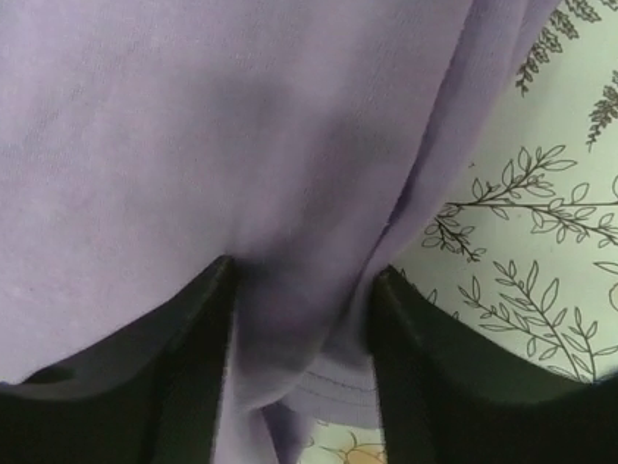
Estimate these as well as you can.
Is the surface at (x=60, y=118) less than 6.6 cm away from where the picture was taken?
No.
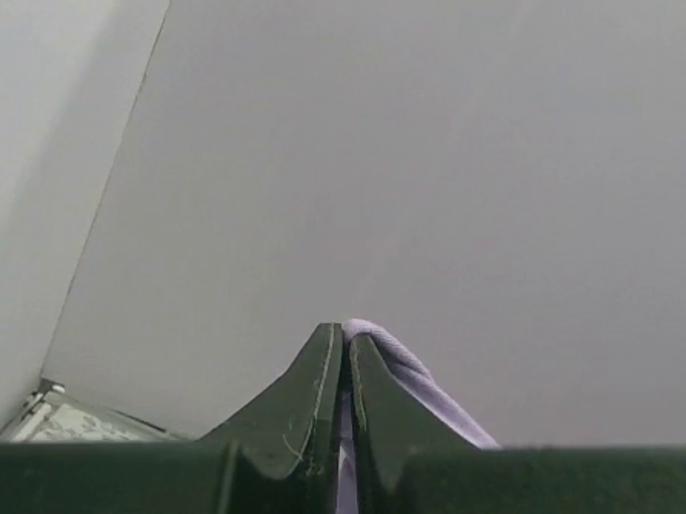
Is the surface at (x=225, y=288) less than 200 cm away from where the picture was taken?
Yes.
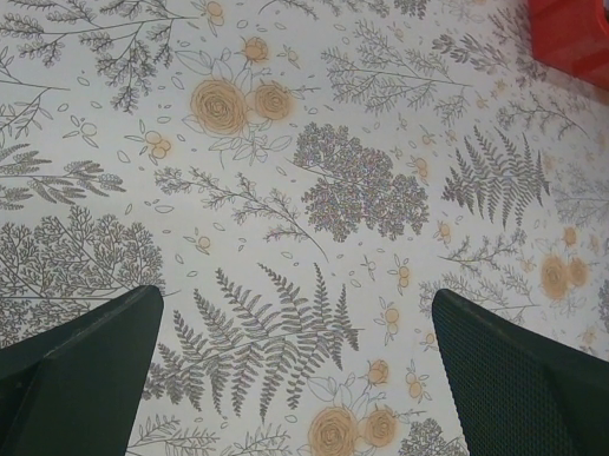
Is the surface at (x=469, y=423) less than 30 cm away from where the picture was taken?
Yes.
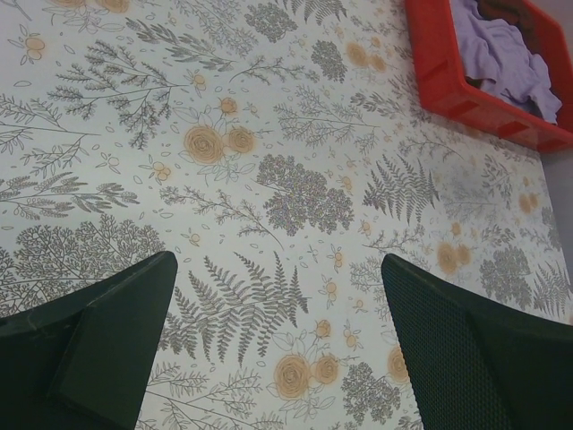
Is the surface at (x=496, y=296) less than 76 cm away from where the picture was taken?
Yes.
